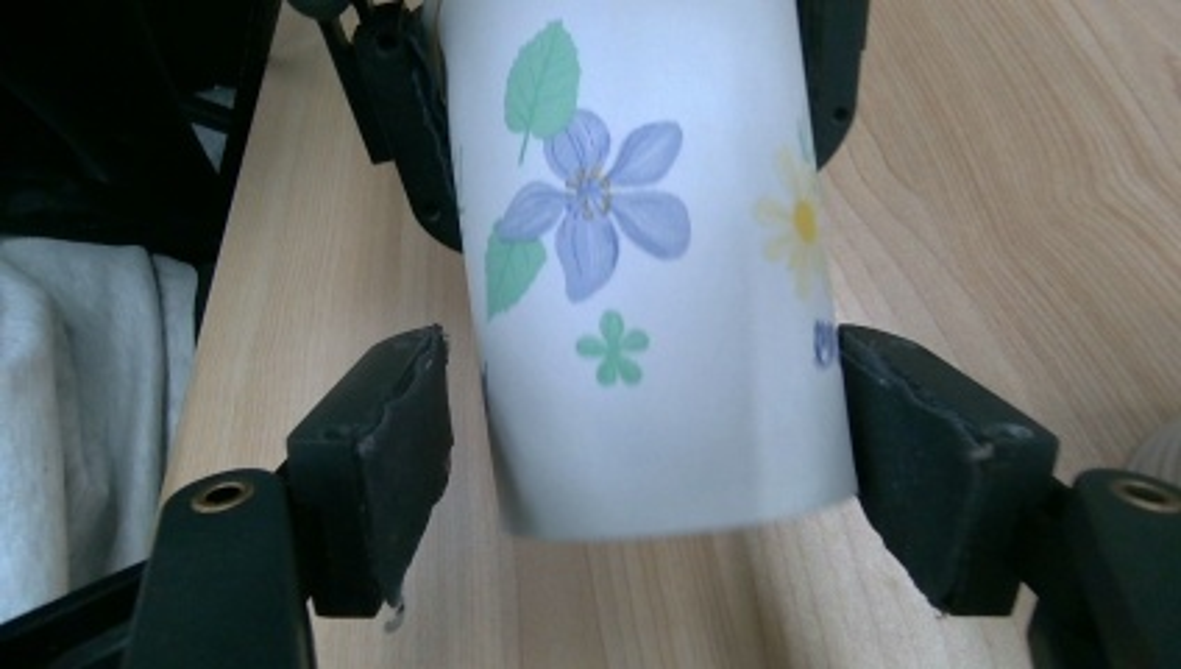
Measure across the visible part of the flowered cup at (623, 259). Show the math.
Physical size ≈ 4.4 cm
Edge pixels: (468, 279), (819, 235)
Apparent size = √((819 - 468)² + (279 - 235)²) = 354 px
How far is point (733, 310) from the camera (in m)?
0.069
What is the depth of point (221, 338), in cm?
22.0
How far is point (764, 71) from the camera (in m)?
0.071
